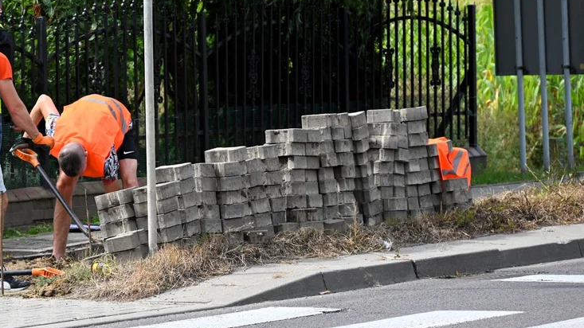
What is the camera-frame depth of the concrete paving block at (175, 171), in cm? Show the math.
Opposite edges: (155, 175), (193, 170)
Real size across the view ~ 27.7 cm
Size in the image = sqrt((193 - 155)**2 + (175 - 170)**2) = 38 px
Focal length ~ 2680 px
Depth = focal length * real size / size in the image = 2680 * 27.7 / 38 = 1953.6 cm
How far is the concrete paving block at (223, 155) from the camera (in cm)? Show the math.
Opposite edges: (204, 156), (247, 153)
Real size across the view ~ 32.1 cm
Size in the image = sqrt((247 - 204)**2 + (156 - 153)**2) = 43 px
Depth = focal length * real size / size in the image = 2680 * 32.1 / 43 = 2000.7 cm
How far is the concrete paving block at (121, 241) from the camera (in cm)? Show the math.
Opposite edges: (103, 246), (144, 237)
Real size across the view ~ 29.7 cm
Size in the image = sqrt((144 - 103)**2 + (246 - 237)**2) = 42 px
Depth = focal length * real size / size in the image = 2680 * 29.7 / 42 = 1895.1 cm
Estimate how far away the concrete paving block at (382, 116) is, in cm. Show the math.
Opposite edges: (366, 116), (399, 115)
Real size across the view ~ 27.8 cm
Size in the image = sqrt((399 - 366)**2 + (116 - 115)**2) = 33 px
Depth = focal length * real size / size in the image = 2680 * 27.8 / 33 = 2257.7 cm
